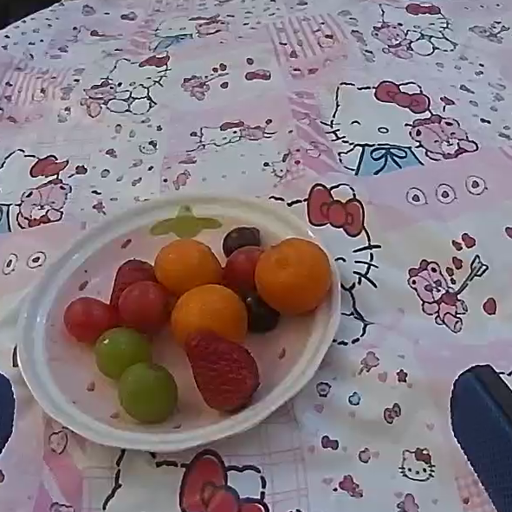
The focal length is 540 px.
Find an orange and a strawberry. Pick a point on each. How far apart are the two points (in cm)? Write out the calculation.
Orange: at (294, 278), depth ≈ 28.6 cm
Strawberry: at (221, 364), depth ≈ 26.4 cm
Gap in the image plane ≈ 5.7 cm
Depth gap = 28.6 - 26.4 = 2.2 cm
Total distance = √(gap in the image plane² + depth gap²) = √(5.7² + 2.2²) = 6.1 cm
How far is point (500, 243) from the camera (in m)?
0.303
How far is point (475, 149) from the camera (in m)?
0.366
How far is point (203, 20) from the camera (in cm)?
68.0
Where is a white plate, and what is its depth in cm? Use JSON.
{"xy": [62, 376], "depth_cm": 29.9}
